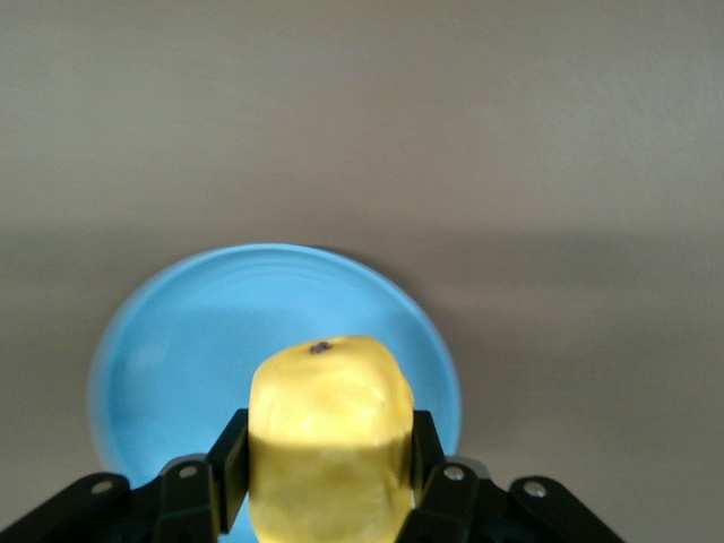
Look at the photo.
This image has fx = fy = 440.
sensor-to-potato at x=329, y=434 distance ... 13.6 cm
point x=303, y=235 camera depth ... 24.5 cm
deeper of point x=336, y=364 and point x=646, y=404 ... point x=646, y=404
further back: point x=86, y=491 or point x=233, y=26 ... point x=233, y=26
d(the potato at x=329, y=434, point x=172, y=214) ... 16.5 cm
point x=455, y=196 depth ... 24.0 cm
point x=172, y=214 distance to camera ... 24.2 cm
